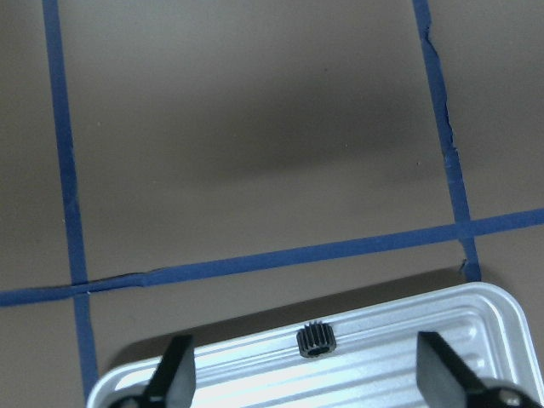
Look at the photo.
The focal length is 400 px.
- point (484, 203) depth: 24.7 centimetres.
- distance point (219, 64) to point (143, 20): 5.9 centimetres.
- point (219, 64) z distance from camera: 25.7 centimetres.
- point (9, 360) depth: 24.3 centimetres.
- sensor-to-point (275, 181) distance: 25.0 centimetres.
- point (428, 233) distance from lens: 24.6 centimetres.
